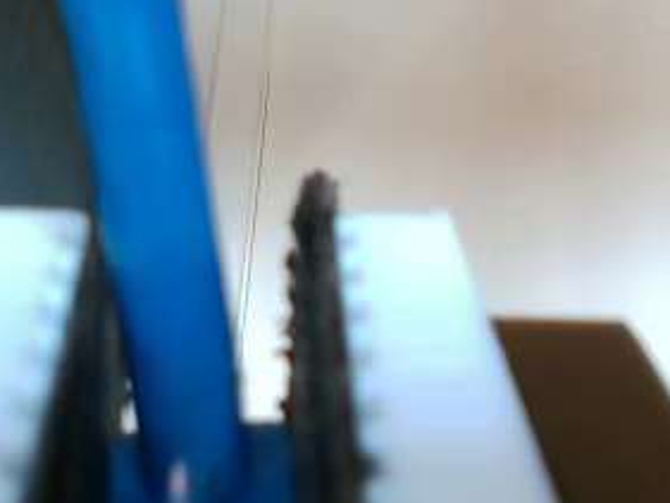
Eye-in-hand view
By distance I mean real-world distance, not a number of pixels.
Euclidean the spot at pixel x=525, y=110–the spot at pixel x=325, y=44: 0.31 m.
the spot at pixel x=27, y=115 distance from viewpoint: 1.47 m.
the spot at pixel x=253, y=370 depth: 1.85 m.
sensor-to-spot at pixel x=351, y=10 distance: 2.22 m.
